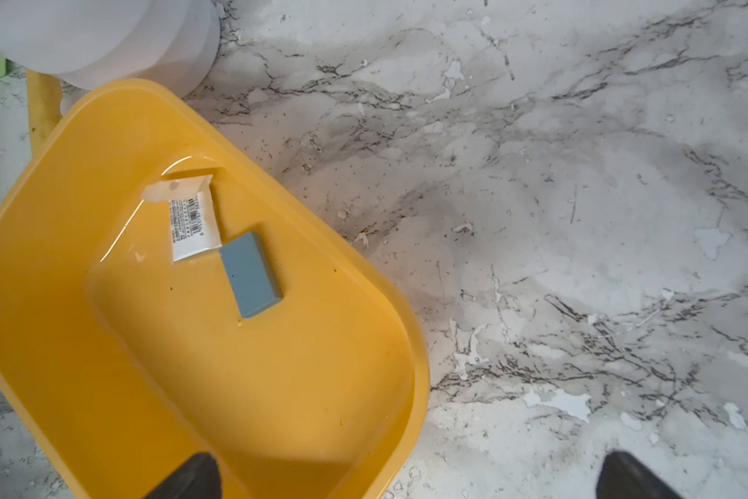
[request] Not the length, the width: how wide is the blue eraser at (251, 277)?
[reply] roughly 2.7 cm
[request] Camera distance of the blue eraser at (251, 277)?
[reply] Depth: 24.1 cm.
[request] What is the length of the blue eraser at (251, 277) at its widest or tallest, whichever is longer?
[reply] close to 4.6 cm
